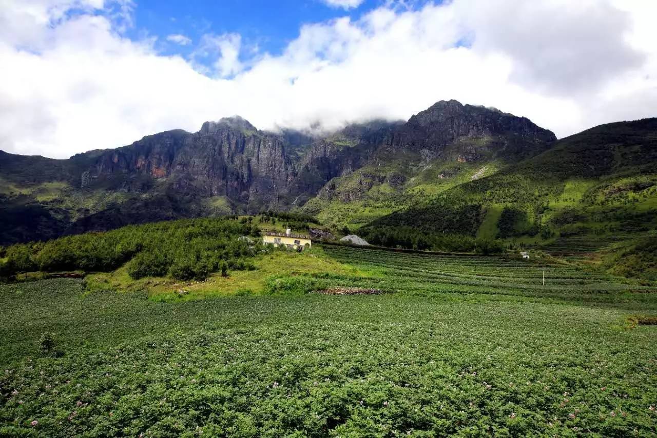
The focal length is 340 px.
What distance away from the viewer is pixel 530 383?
1766cm

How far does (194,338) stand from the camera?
25.0m

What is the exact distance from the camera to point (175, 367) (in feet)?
62.2

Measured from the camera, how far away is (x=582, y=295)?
67.4m

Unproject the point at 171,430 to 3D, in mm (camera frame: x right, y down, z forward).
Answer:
(-6020, 8128, 13023)

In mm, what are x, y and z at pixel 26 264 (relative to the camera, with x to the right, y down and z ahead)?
(-53863, 8114, 60594)

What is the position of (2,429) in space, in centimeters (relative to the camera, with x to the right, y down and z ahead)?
(-1218, 785, 1267)

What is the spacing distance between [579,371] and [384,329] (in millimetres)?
13440

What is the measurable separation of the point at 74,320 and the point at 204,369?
2350cm

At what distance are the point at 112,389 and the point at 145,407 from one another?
3.43m

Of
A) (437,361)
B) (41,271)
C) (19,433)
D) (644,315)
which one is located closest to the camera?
(19,433)

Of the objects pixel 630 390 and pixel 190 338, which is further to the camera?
pixel 190 338

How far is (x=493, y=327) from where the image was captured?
32531mm

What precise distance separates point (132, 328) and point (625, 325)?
51.4m

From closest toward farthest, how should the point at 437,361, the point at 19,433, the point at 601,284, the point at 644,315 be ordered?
the point at 19,433 → the point at 437,361 → the point at 644,315 → the point at 601,284

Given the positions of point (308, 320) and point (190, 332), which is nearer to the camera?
point (190, 332)

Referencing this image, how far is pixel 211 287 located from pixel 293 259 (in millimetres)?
22369

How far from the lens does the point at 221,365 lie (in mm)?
19094

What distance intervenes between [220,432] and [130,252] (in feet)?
228

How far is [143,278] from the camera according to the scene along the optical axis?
200 feet

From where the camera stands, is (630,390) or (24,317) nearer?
(630,390)

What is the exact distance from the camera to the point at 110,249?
6962 centimetres

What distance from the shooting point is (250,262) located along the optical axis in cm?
6950
